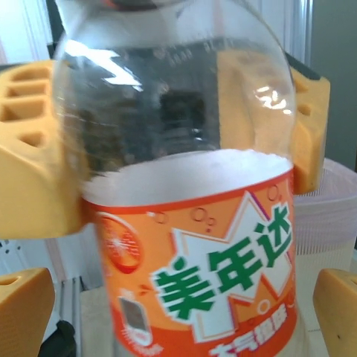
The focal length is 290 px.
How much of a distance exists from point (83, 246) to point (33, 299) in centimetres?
77.6

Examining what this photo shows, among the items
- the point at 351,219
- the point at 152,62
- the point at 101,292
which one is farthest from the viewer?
the point at 101,292

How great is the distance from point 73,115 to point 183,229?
3.7cm

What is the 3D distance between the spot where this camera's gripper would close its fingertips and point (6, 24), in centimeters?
71.7

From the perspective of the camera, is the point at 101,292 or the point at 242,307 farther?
the point at 101,292

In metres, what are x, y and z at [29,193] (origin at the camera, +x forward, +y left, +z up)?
(0.061, 0.031, -0.003)

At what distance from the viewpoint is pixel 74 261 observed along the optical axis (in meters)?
0.819

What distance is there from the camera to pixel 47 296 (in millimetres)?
92

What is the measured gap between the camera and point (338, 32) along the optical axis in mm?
2160

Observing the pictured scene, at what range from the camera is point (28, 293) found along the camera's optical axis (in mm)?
82

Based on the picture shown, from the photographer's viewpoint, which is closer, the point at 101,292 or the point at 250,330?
the point at 250,330

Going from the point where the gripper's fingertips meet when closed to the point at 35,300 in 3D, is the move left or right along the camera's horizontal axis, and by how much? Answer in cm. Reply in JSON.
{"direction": "left", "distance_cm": 4.3}

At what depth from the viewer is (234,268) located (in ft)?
0.231

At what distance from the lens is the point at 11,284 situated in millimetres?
80

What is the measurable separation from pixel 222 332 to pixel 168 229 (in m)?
0.031

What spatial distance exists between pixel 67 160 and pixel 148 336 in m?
0.049

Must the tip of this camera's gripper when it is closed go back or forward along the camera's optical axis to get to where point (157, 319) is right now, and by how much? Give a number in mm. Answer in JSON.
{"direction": "back", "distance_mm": 21}

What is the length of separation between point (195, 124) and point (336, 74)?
263.2 cm

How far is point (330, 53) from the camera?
220.9 centimetres

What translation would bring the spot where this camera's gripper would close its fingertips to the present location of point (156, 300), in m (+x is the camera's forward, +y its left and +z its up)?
(-0.023, 0.007, 0.004)

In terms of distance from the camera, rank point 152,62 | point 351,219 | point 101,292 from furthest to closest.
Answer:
point 101,292, point 351,219, point 152,62

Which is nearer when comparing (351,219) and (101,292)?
(351,219)

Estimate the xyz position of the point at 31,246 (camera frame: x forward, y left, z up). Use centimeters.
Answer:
(76.7, 38.5, -17.8)

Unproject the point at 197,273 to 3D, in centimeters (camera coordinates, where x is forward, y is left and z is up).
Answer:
(6.9, -0.4, -2.2)

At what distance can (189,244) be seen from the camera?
0.222 feet

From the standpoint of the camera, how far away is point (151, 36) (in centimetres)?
6.5

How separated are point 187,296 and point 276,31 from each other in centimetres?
87.8
